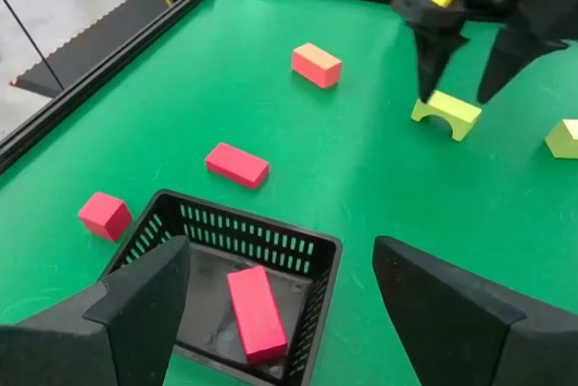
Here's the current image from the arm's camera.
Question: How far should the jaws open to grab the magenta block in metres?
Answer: 0.032 m

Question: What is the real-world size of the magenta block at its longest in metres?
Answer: 0.071 m

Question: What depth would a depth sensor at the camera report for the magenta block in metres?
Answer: 0.269 m

